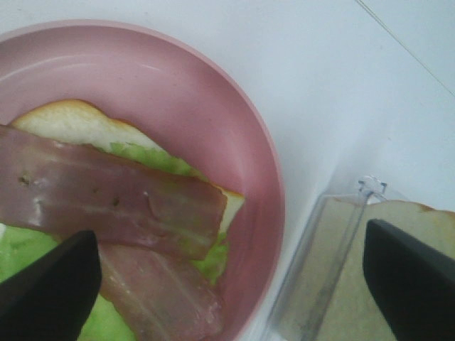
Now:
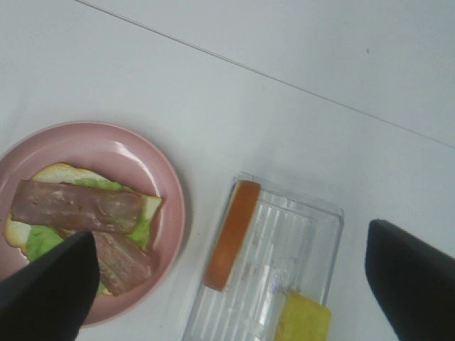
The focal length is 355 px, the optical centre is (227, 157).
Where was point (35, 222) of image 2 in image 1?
[24, 221]
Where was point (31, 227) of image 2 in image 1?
[7, 229]
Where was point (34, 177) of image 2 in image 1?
[22, 123]
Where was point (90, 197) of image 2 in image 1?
[138, 182]
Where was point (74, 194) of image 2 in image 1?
[106, 172]
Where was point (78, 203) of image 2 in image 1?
[113, 192]
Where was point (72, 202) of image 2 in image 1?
[101, 187]
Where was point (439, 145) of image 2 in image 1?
out of view
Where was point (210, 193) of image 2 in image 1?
[296, 193]
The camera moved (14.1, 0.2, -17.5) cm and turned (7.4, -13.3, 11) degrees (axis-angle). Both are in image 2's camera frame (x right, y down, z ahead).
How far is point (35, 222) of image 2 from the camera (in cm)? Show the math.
In image 1: (24, 221)
Lens distortion: small
Without the rotation = (24, 221) rotated by (-7.4, 13.3, -11) degrees = (135, 290)
Parallax in x = 135 - 35 = 100 px
Pixels from centre = 135 - 227 = -92 px
Depth = (focal length * move right - pixels from centre * move ahead) / parallax = (355 * 14.1 - (-92) * (-17.5)) / 100 = (5005.5 - 1610) / 100 = 3395.5 / 100 = 34.0 cm
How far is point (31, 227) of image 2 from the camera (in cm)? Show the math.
In image 1: (7, 229)
Lens distortion: small
Without the rotation = (7, 229) rotated by (-7.4, 13.3, -11) degrees = (122, 299)
Parallax in x = 122 - 31 = 91 px
Pixels from centre = 122 - 227 = -105 px
Depth = (focal length * move right - pixels from centre * move ahead) / parallax = (355 * 14.1 - (-105) * (-17.5)) / 91 = (5005.5 - 1837.5) / 91 = 3168 / 91 = 34.8 cm
